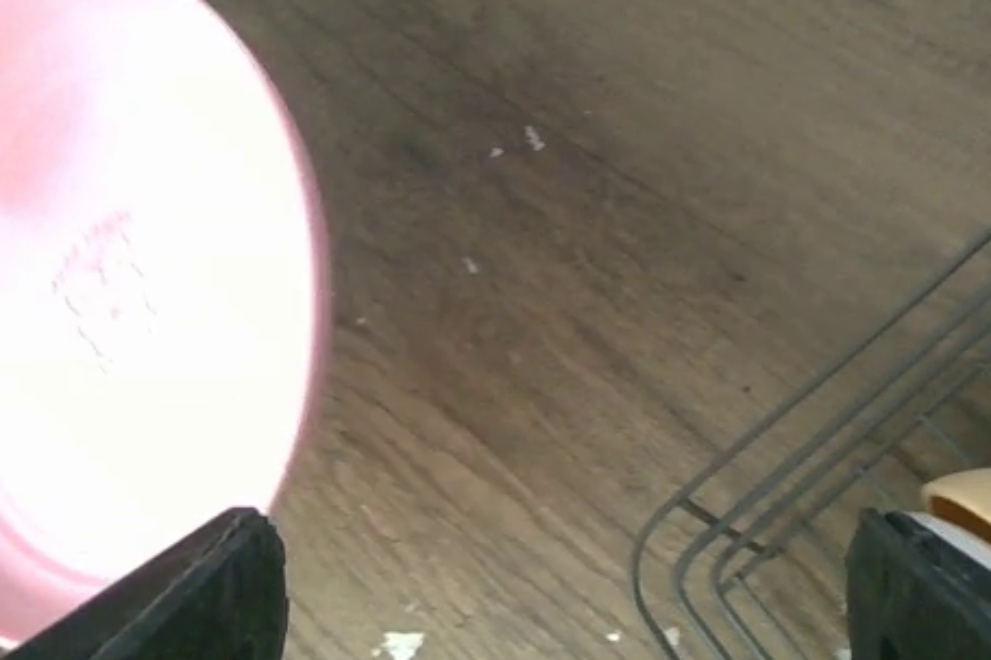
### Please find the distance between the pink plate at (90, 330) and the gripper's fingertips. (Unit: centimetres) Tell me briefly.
Around 22.4 cm, I'd say.

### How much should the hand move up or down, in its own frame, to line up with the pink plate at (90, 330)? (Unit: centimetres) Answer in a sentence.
Shift 6.2 cm down.

